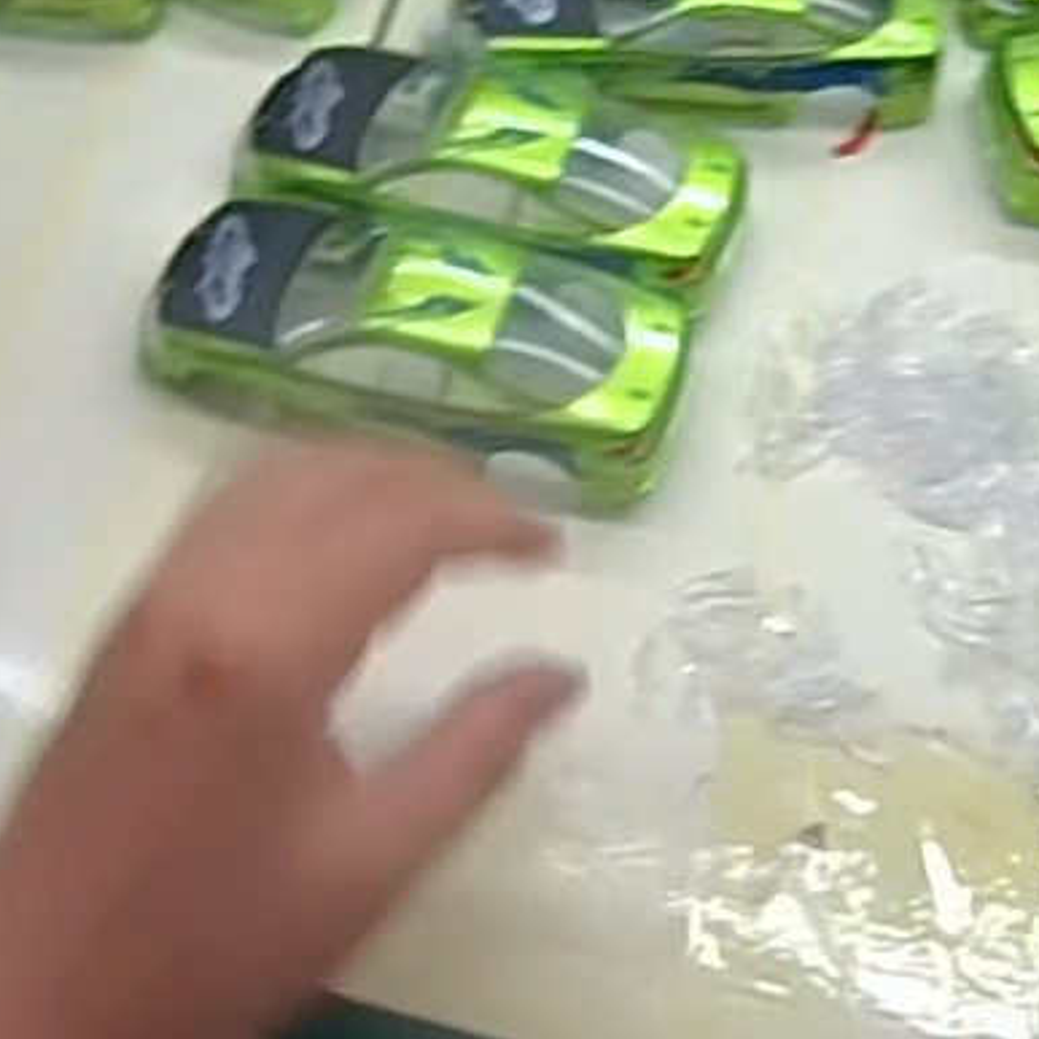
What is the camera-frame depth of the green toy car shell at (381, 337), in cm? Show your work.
Opposite edges: (158, 274), (676, 406)
Real size across the line of sight ≈ 12.6 cm
Size in the image = √((676 − 158)² + (406 − 274)²) = 535 px
Focal length ≈ 1660 px
Depth = focal length × real size ÷ size in the image = 1660 × 12.6 ÷ 535 = 39.1 cm
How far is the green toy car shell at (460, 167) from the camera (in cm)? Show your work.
Opposite edges: (260, 98), (742, 213)
Real size across the line of sight ≈ 12.7 cm
Size in the image = √((742 − 260)² + (213 − 98)²) = 496 px
Depth = focal length × real size ÷ size in the image = 1660 × 12.7 ÷ 496 = 42.5 cm
